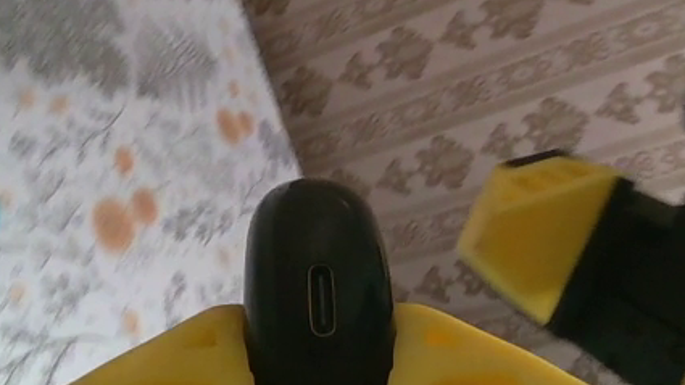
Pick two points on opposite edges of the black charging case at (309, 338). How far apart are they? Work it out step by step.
Real span ≈ 1.8 cm
Endpoints: (247, 341), (393, 336)
Apparent span = √((393 - 247)² + (341 - 336)²) = 146 px
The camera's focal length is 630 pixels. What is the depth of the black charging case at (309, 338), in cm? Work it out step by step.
Distance from the camera = focal length · real span / apparent span = 630 · 1.8 / 146 = 7.8 cm
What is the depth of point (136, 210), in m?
0.467
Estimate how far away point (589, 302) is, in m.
0.226
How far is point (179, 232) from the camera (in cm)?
50.5
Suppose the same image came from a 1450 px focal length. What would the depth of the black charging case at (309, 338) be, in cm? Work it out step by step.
Distance from the camera = focal length · real span / apparent span = 1450 · 1.8 / 146 = 17.9 cm
